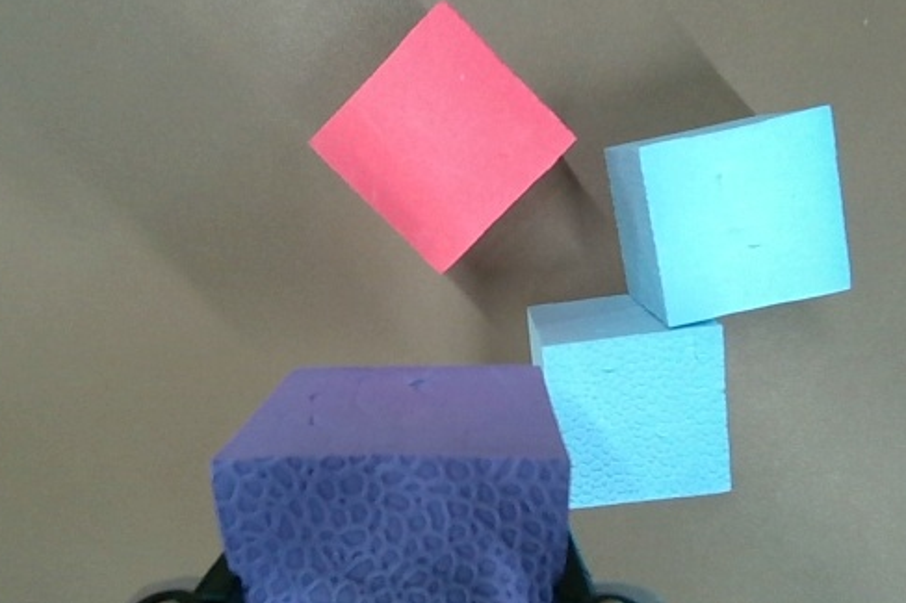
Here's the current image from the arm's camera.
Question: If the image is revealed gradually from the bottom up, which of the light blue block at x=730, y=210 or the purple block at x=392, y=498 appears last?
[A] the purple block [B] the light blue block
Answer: B

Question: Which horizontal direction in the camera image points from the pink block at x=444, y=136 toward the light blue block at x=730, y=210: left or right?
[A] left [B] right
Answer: B

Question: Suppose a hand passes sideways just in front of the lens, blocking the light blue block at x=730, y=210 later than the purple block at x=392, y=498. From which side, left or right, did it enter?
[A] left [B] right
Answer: A

